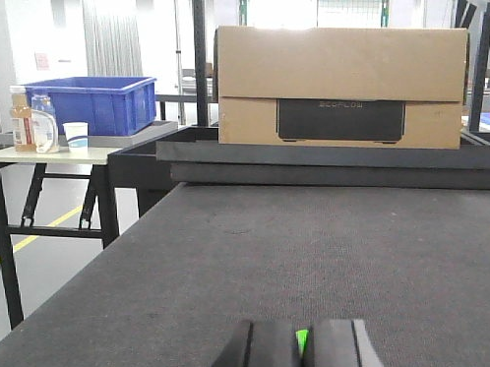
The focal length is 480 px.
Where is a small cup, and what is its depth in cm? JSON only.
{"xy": [76, 134], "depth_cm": 166.5}
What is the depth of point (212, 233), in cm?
69.1
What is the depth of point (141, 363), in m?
0.393
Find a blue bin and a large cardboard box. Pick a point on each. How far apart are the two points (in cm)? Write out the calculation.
Blue bin: pixel (87, 104), depth: about 165.9 cm
Large cardboard box: pixel (341, 87), depth: about 93.0 cm
Offset across the image: about 80.1 cm
Depth offset = 165.9 - 93.0 = 72.9 cm
Distance = sqrt(offset across the image^2 + depth offset^2) = sqrt(80.1^2 + 72.9^2) = 108.3 cm
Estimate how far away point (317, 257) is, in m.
0.608
